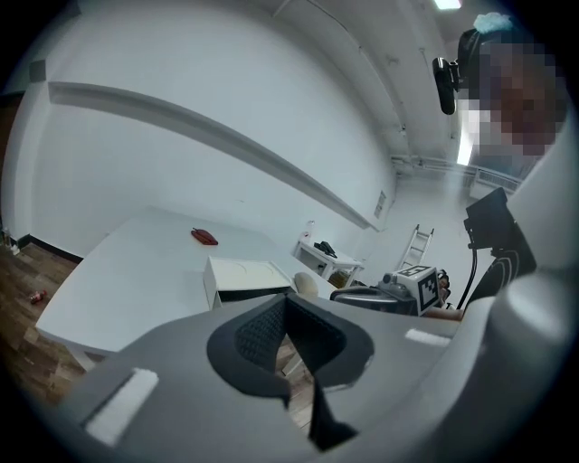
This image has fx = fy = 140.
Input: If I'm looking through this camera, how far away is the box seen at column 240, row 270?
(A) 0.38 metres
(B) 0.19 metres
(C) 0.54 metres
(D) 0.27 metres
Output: A
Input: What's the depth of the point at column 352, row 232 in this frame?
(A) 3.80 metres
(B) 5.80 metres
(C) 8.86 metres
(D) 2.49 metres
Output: D
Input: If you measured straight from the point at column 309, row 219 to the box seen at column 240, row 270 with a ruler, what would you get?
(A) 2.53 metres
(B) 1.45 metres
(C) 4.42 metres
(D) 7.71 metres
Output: B
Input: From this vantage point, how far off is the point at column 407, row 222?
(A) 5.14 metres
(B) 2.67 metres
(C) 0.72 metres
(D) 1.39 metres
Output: B
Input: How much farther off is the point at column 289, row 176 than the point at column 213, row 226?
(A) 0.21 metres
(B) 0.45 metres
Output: B
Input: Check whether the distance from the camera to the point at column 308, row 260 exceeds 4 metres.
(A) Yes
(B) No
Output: B
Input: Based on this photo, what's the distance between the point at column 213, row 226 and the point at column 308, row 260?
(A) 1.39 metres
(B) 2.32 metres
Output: A
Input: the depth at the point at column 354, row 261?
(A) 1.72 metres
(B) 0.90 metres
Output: A
